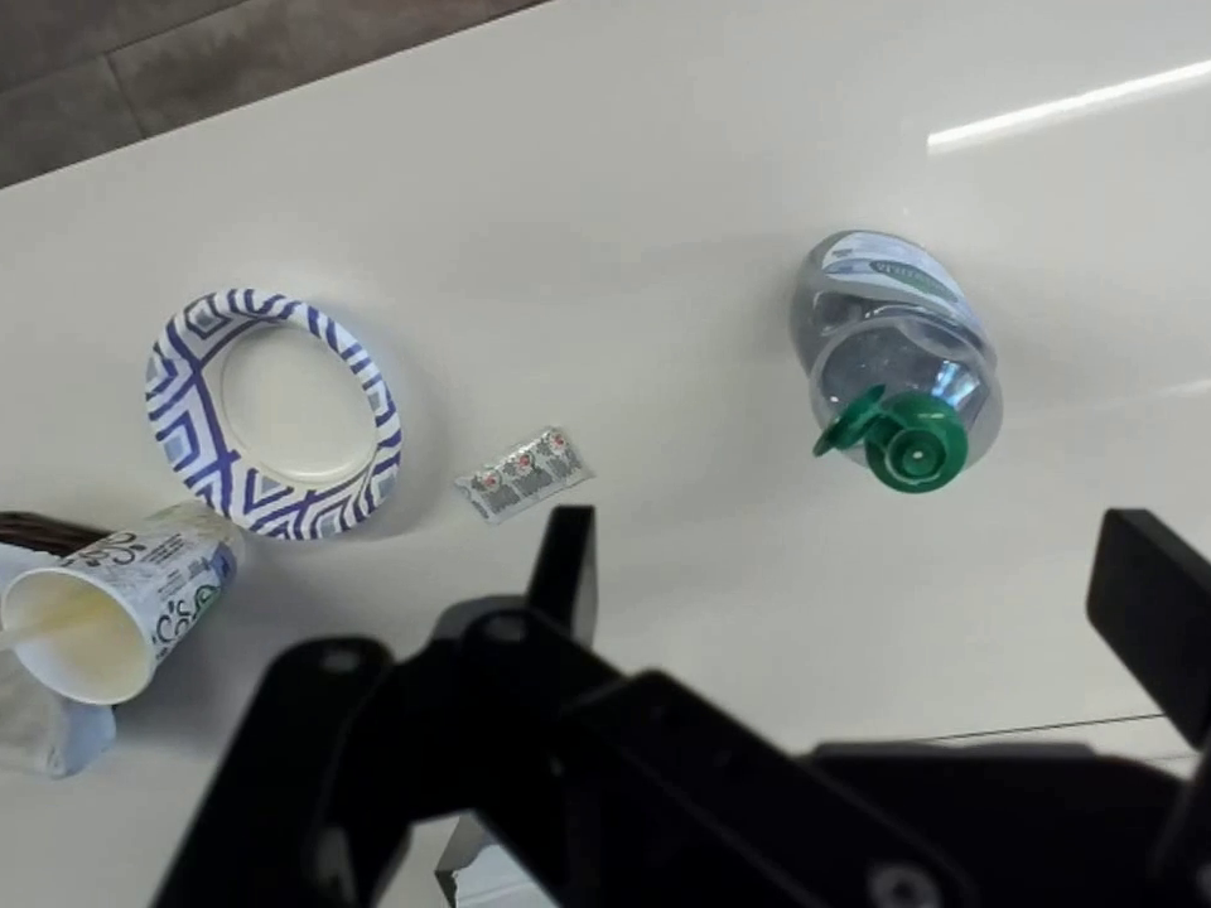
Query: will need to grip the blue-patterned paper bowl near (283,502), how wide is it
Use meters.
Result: 0.154 meters
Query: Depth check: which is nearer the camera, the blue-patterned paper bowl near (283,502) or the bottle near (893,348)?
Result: the bottle
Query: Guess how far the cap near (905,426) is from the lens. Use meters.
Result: 0.291 meters
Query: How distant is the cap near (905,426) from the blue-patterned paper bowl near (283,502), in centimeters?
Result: 42.5 centimeters
